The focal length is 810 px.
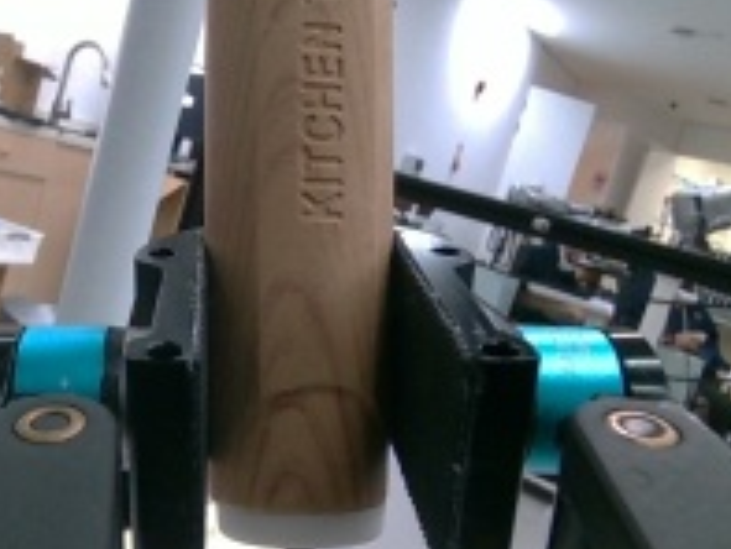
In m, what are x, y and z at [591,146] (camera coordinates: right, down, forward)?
(1.478, -0.864, 5.764)

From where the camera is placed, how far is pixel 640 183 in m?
5.700

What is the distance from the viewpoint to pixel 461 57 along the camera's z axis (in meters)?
5.483

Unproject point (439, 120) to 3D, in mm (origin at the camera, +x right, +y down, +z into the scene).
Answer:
(458, -1015, 5471)

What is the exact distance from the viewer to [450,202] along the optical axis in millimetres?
1257

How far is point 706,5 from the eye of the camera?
17.389 feet

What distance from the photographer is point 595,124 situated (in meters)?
5.798

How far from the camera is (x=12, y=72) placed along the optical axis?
306.2 cm

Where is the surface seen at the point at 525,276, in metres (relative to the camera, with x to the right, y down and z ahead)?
(1.004, 0.011, 5.541)

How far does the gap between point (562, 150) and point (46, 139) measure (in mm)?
3623

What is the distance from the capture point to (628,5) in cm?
546.7

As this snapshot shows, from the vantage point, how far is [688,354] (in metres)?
3.366

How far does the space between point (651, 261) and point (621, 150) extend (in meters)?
4.874

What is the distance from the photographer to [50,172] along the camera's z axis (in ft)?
10.229
